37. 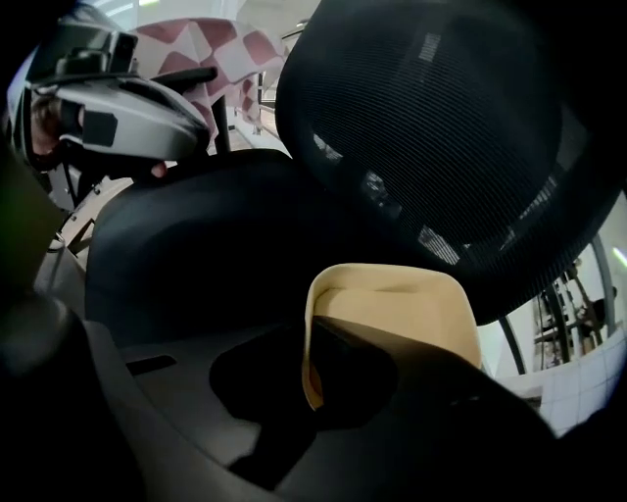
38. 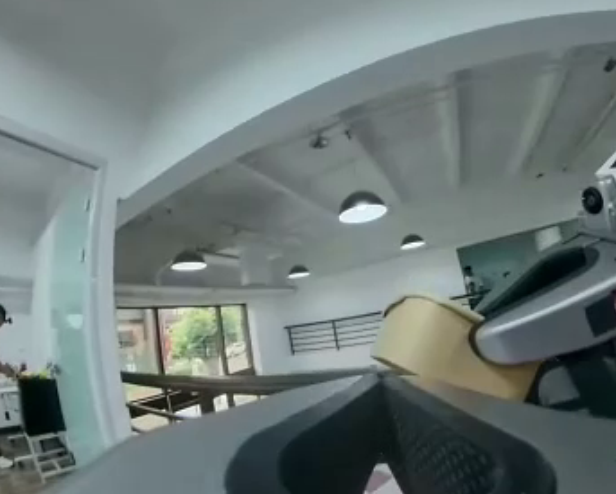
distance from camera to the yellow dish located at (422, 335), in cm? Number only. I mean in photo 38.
15.0
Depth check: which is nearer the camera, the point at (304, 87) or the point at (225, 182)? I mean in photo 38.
point at (304, 87)
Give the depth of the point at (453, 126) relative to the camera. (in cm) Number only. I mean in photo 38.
343.5
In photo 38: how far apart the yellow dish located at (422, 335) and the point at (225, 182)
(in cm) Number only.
423.1
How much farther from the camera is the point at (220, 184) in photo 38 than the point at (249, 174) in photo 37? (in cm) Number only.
385.0
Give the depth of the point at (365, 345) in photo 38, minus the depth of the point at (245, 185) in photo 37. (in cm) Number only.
602.1
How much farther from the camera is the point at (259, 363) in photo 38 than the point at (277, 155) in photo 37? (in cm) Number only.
617.6
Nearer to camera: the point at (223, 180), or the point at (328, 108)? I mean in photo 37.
point at (328, 108)
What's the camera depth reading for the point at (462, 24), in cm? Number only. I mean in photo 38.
75.5
